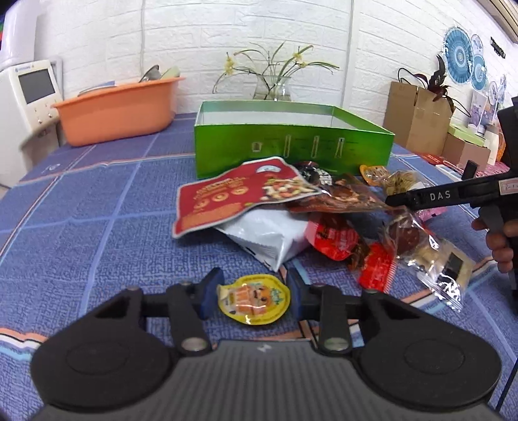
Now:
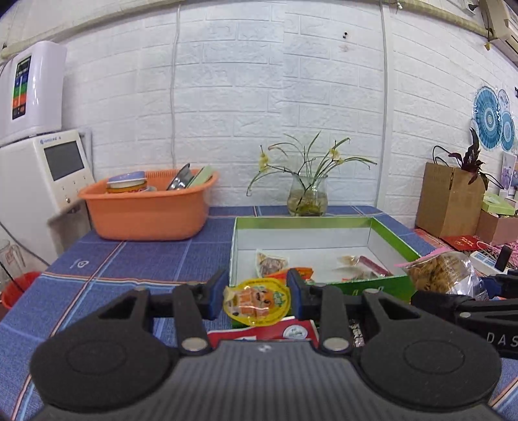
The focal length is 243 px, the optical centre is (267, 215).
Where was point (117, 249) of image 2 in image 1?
[86, 150]
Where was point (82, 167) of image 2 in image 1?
[53, 92]
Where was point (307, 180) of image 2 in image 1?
[271, 79]
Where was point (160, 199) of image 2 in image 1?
[129, 91]
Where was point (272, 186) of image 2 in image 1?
[237, 92]
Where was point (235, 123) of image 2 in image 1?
[203, 35]
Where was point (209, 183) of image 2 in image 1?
[176, 78]
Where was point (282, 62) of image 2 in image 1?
out of view
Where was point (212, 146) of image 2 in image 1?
[180, 57]
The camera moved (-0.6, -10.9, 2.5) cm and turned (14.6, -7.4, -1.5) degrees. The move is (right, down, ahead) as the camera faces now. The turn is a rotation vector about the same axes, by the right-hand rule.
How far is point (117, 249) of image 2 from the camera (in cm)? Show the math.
Same point in image 1: (86, 150)
Lens distortion: too large to triangulate
Depth by eye ≈ 43.5 cm
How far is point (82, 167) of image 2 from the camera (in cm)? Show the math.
Same point in image 1: (53, 92)
Lens distortion: too large to triangulate
Depth by eye ≈ 56.0 cm
